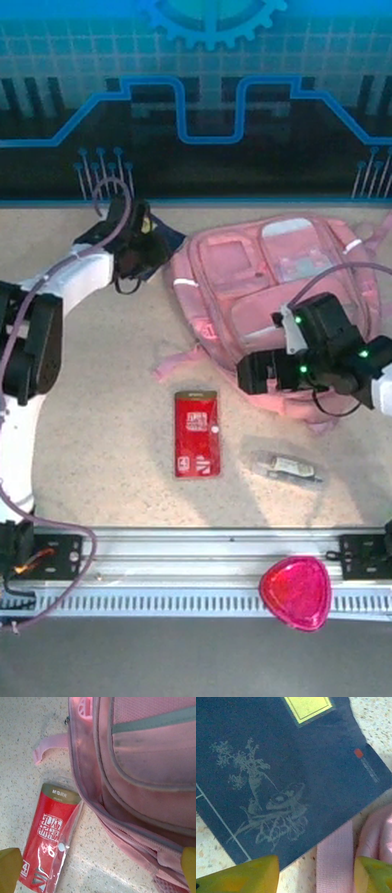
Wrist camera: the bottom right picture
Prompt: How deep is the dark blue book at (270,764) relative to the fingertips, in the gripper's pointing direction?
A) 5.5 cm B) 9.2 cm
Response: A)

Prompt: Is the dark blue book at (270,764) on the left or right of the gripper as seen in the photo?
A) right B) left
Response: B)

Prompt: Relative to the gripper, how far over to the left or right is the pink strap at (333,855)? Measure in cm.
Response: 1.3 cm right

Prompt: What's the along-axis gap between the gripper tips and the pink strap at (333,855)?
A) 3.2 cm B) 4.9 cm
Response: A)

